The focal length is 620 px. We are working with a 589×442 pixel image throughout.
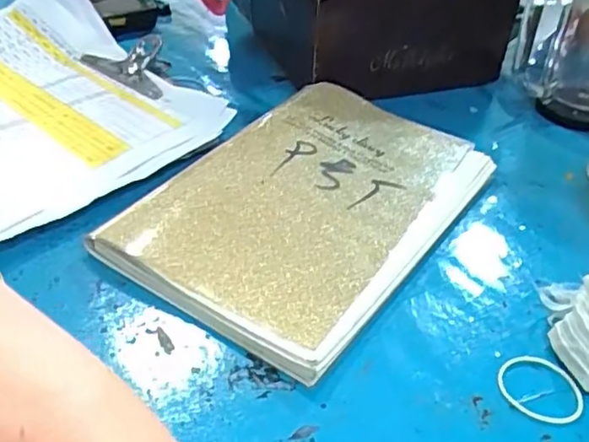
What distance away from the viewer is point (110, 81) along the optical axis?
57.0 centimetres

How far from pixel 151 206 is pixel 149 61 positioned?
228 mm

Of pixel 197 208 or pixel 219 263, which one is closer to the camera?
pixel 219 263

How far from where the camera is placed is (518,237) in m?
0.43

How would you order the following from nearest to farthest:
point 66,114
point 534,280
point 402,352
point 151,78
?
point 402,352 < point 534,280 < point 66,114 < point 151,78

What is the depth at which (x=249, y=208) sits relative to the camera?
41.6 cm

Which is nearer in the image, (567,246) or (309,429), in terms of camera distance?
(309,429)

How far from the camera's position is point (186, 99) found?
53.5 centimetres

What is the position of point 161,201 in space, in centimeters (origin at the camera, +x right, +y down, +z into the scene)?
(-8.8, -1.3, 41.4)

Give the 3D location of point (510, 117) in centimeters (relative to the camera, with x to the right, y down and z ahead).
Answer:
(19.7, -9.4, 56.8)

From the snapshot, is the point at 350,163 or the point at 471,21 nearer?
the point at 350,163

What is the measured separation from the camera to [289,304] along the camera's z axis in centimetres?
35.7

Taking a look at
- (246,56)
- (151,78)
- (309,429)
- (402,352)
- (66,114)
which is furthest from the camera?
(246,56)

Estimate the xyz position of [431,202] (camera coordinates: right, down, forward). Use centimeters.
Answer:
(9.7, -1.3, 44.0)

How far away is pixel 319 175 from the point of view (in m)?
0.45

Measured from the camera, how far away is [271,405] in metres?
0.32

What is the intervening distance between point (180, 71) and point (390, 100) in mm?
213

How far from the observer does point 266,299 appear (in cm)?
35.8

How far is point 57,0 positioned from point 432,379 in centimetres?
53.6

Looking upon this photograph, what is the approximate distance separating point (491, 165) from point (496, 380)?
198 mm

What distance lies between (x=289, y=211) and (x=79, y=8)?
0.38m

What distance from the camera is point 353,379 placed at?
33.4cm

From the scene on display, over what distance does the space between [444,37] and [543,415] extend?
1.189 ft
